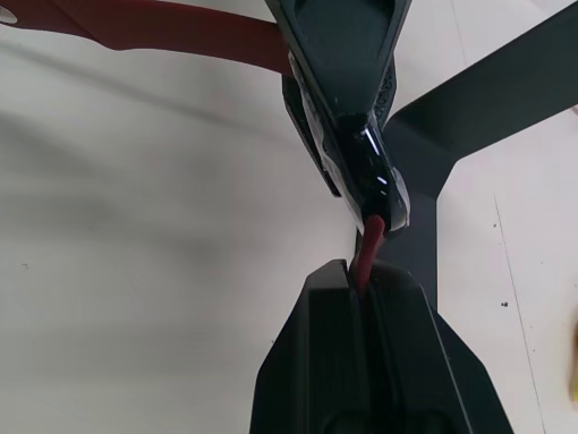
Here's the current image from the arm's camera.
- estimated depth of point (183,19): 9.4 centimeters
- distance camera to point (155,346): 13.7 centimeters
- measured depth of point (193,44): 10.0 centimeters
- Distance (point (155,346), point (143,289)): 1.8 centimeters
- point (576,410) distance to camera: 25.9 centimeters
